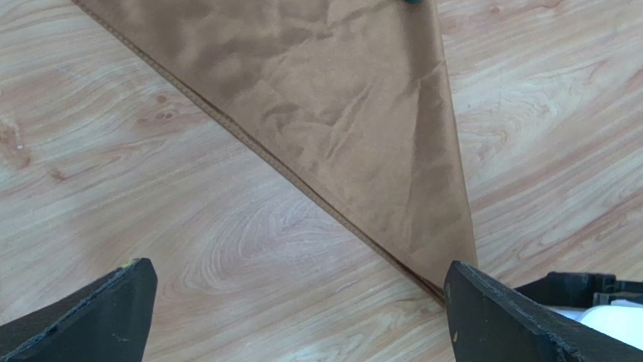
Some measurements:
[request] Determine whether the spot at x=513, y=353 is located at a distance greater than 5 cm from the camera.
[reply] yep
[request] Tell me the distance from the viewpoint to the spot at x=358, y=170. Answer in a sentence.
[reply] The scene depth at the spot at x=358, y=170 is 38.5 cm.
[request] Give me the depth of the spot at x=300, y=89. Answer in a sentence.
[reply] The camera sees the spot at x=300, y=89 at a depth of 37.7 cm.
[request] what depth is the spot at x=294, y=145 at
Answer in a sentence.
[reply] The spot at x=294, y=145 lies at roughly 37.1 cm from the camera.
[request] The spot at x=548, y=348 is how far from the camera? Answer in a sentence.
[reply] The picture puts the spot at x=548, y=348 at a depth of 8.9 cm.
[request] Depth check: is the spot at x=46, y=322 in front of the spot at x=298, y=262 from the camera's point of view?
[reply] yep
